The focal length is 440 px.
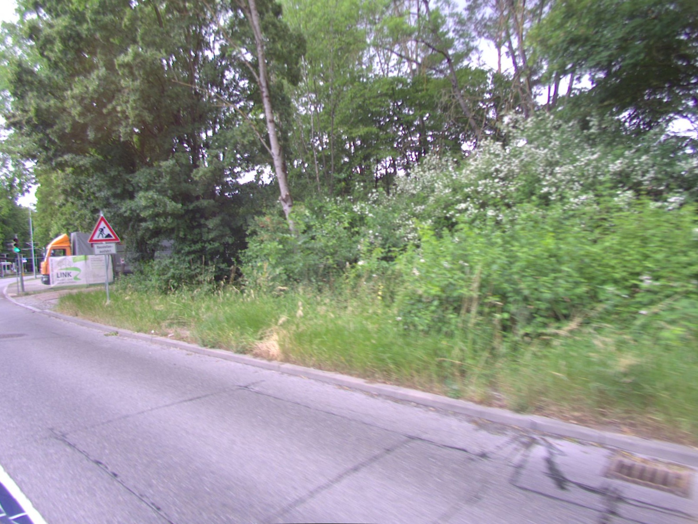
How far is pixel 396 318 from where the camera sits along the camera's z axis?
20.2 ft

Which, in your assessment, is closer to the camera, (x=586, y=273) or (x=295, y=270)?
(x=586, y=273)

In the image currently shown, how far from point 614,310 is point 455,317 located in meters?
1.76

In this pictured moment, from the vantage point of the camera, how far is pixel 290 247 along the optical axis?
424 inches

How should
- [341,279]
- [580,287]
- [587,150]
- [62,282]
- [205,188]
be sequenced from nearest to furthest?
[580,287] → [341,279] → [587,150] → [205,188] → [62,282]

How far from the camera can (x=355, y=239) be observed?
11.1 m

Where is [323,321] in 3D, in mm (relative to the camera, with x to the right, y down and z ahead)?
(-407, 896, 6741)

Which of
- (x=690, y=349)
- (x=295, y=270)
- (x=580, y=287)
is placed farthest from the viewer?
(x=295, y=270)

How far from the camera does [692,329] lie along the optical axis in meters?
4.36

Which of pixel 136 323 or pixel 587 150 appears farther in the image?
pixel 587 150

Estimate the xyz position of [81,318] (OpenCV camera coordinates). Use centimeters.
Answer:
(-773, 159, 1219)

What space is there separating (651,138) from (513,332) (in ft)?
21.8

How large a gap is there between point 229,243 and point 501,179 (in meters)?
8.32

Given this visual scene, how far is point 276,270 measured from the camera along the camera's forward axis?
9.02m

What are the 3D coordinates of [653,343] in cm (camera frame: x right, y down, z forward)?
(274, 71, 407)

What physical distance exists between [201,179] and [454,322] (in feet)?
27.4

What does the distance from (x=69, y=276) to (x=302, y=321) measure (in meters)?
22.3

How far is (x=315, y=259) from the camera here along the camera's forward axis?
905 centimetres

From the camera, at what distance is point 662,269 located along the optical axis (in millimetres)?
5032

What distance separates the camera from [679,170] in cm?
925

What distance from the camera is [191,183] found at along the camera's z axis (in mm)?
13286

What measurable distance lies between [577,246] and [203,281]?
11230 millimetres
